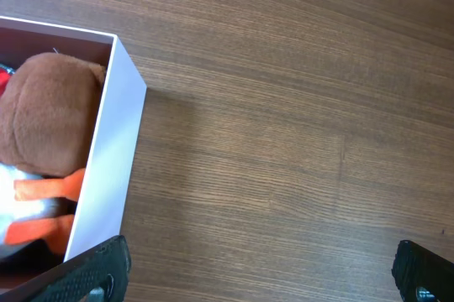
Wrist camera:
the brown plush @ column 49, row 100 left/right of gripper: left
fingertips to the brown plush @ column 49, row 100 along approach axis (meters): 0.124
